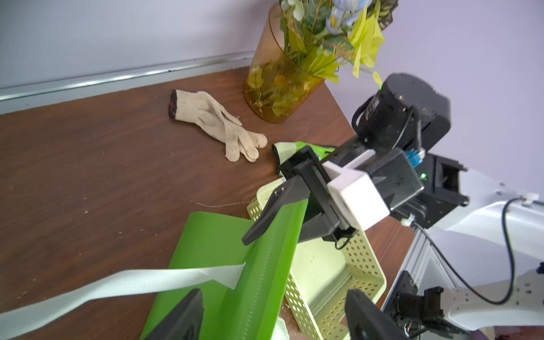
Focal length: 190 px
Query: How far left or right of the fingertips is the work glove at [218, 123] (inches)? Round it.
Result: 5 in left
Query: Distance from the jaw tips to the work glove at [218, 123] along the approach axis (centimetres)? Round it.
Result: 36 cm
